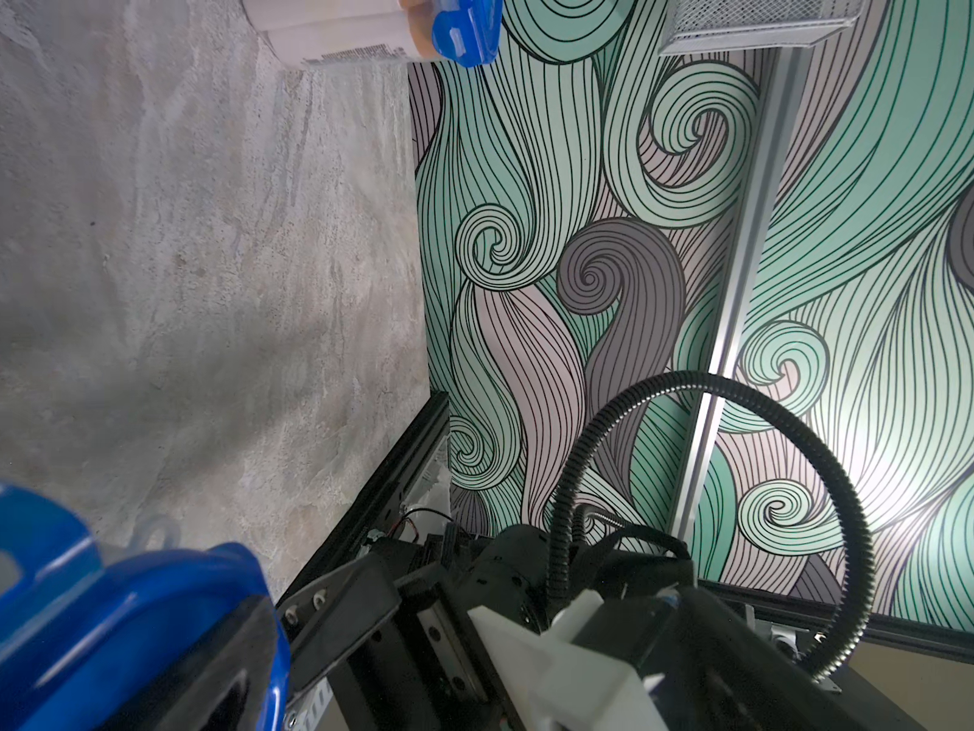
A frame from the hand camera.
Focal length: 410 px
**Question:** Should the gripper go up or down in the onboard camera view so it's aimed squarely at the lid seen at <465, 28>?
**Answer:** Go up.

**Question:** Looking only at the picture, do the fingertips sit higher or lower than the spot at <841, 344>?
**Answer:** Lower.

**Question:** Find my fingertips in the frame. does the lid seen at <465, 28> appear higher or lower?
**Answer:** Higher.

